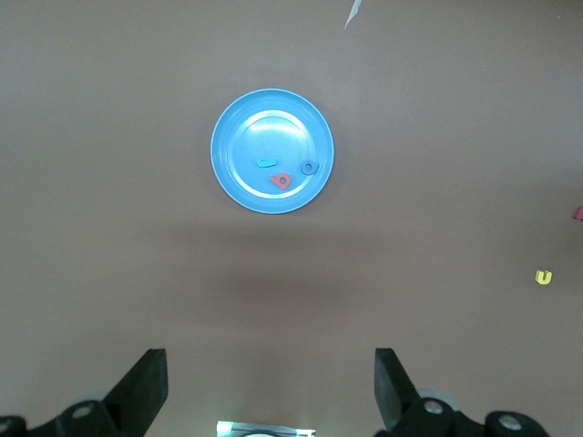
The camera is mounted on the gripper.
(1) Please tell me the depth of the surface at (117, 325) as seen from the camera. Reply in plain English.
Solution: Maybe 64.8 cm.
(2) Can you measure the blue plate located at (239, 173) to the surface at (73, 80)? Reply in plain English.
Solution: My estimate is 30.4 cm.
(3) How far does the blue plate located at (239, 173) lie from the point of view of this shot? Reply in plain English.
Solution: The depth is 58.6 cm.
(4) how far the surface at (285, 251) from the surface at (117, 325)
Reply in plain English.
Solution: ~34.3 cm
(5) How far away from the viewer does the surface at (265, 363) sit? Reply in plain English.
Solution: Somewhere near 66.3 cm.
